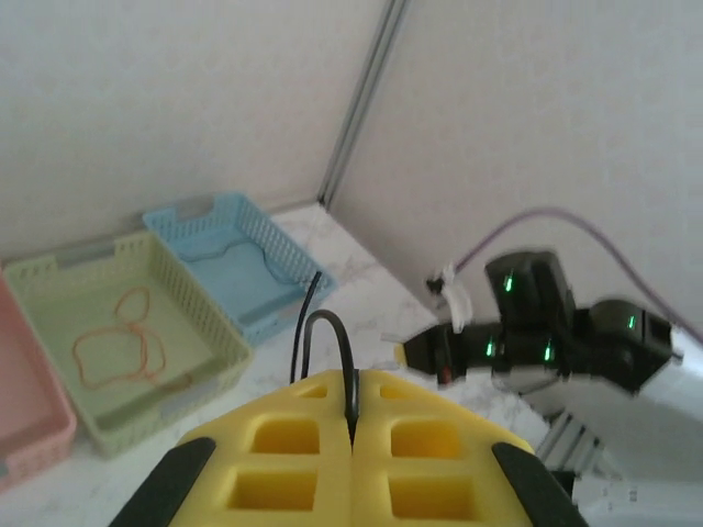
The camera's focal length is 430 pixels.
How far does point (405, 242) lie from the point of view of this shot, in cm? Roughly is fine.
100 cm
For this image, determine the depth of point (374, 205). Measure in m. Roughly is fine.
1.04 m
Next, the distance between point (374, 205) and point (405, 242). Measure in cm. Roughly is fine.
12 cm
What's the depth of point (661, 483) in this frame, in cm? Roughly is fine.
48 cm
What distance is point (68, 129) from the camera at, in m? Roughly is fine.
0.58 m
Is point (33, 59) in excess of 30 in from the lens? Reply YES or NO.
NO
